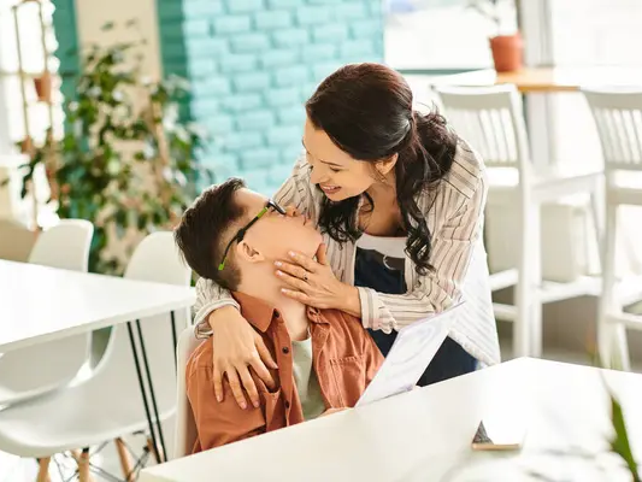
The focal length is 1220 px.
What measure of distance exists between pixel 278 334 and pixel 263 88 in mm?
3105

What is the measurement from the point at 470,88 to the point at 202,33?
4.03 feet

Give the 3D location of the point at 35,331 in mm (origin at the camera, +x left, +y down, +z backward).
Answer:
(603, 192, -2583)

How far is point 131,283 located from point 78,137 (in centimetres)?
199

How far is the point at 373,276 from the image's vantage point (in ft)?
7.81

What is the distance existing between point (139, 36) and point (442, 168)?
9.98 feet

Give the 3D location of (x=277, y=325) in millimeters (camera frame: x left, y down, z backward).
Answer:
(73, 143, -2050)

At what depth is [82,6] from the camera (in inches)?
209

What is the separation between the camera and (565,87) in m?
4.08

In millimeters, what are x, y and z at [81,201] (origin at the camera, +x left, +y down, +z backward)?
(979, -160, -4996)

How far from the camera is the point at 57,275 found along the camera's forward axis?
322 cm

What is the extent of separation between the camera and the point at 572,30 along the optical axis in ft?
15.8

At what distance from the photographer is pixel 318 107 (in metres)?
2.08

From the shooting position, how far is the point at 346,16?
17.2 ft

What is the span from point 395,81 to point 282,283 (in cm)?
40

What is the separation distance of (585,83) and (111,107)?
6.05ft

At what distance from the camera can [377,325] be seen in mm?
2149

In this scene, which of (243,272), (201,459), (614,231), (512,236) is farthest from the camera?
(512,236)

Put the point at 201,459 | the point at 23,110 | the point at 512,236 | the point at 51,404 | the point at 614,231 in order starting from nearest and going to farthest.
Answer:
1. the point at 201,459
2. the point at 51,404
3. the point at 614,231
4. the point at 512,236
5. the point at 23,110

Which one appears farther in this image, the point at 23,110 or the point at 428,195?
the point at 23,110

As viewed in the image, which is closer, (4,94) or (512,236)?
(512,236)

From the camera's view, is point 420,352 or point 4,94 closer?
point 420,352

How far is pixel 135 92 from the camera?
201 inches
